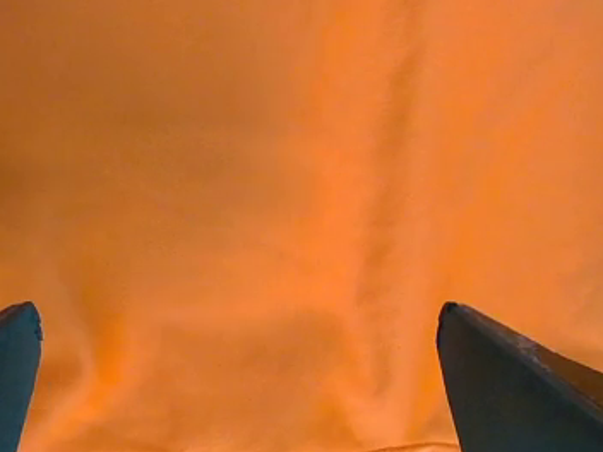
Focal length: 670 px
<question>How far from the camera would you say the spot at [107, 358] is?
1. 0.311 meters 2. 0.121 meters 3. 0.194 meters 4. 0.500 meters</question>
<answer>3</answer>
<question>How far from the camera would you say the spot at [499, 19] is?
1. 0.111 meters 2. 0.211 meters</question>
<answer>2</answer>
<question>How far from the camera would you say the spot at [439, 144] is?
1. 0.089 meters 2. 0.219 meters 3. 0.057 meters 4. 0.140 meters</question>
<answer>2</answer>
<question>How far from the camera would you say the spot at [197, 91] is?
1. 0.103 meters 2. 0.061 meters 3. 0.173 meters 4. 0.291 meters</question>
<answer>3</answer>
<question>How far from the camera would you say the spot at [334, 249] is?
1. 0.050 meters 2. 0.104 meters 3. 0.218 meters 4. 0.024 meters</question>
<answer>3</answer>
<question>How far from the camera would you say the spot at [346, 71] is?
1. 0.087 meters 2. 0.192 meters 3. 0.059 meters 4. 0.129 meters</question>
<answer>2</answer>
